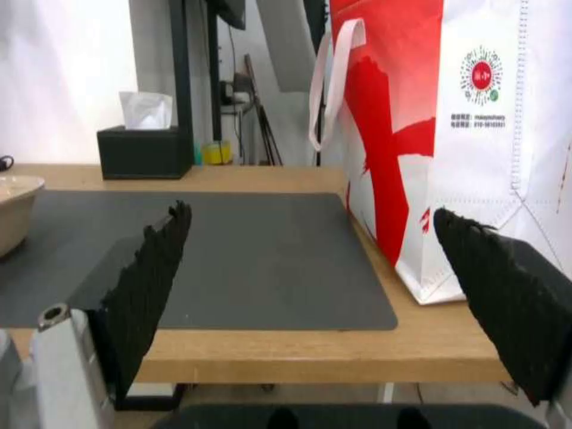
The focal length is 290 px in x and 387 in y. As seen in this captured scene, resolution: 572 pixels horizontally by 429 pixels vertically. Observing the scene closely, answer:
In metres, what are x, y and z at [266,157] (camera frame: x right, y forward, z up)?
(-0.211, 3.074, 0.456)

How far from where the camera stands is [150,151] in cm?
73.6

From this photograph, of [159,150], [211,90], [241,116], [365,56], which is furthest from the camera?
[241,116]

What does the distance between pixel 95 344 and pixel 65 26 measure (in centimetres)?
103.2

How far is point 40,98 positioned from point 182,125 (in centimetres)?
40.3

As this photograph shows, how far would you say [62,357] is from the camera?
6.2 centimetres

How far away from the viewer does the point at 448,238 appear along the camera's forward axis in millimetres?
110

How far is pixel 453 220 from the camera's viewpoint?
0.109m

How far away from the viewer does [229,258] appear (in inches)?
16.79

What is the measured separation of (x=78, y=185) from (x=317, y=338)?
2.278 feet

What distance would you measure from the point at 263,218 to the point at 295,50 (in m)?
1.522

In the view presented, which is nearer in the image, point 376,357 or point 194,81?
point 376,357

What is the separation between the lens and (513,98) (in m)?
0.299

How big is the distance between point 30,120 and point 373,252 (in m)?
1.042

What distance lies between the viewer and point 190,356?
27.7cm

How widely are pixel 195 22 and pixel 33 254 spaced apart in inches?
38.82

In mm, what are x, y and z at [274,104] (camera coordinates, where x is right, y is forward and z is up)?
(-121, 3027, 868)

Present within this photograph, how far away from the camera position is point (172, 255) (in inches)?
4.23

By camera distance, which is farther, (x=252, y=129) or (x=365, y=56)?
(x=252, y=129)

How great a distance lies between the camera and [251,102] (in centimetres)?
253.0

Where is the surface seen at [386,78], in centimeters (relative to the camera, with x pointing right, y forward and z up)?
(11.6, 33.2, 11.8)

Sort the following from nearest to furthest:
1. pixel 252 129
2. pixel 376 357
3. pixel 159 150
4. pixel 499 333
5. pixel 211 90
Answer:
pixel 499 333, pixel 376 357, pixel 159 150, pixel 211 90, pixel 252 129

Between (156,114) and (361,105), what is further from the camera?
(156,114)
